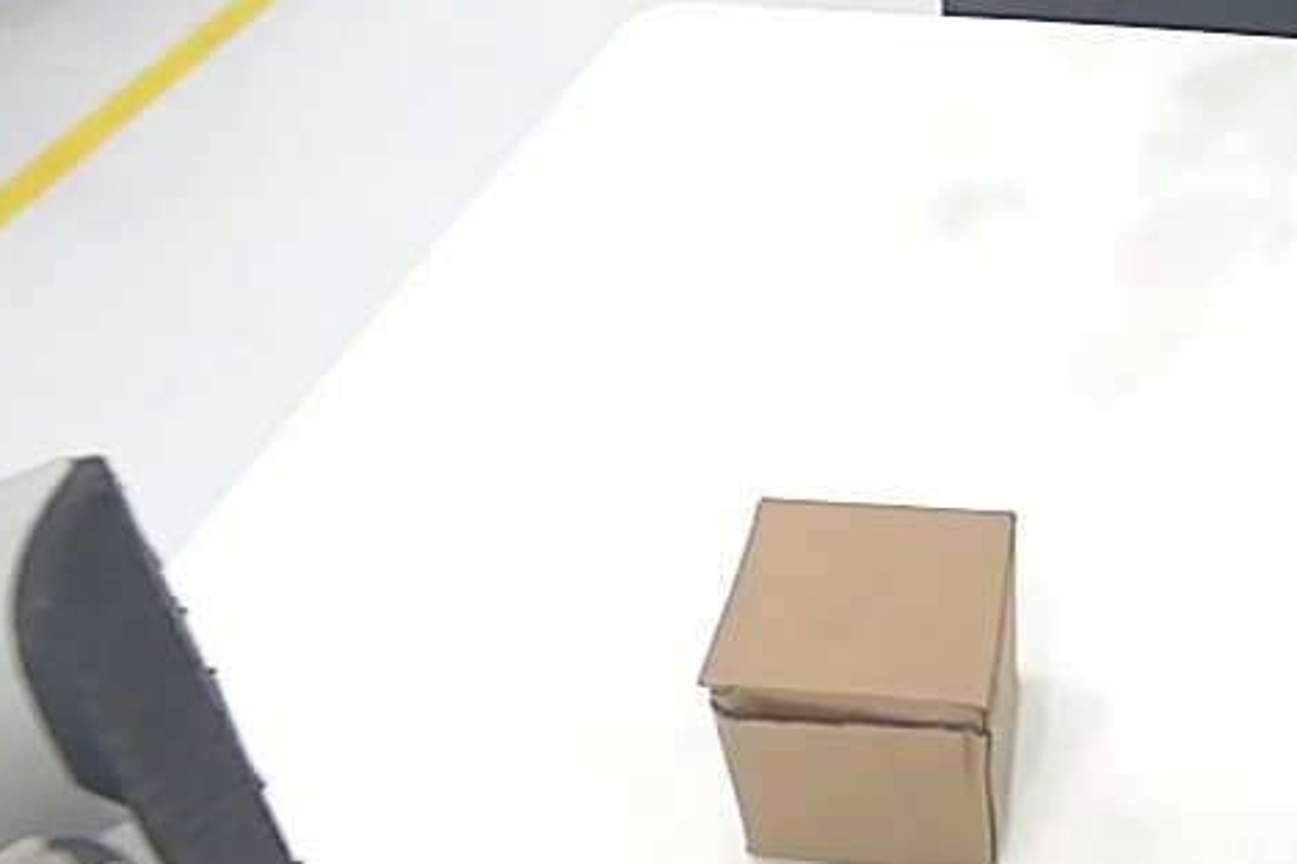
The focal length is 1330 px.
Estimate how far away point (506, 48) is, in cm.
222.4
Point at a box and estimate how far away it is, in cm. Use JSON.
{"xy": [867, 644], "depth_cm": 37.2}
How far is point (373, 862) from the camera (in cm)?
44.5
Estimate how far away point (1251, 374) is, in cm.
54.7
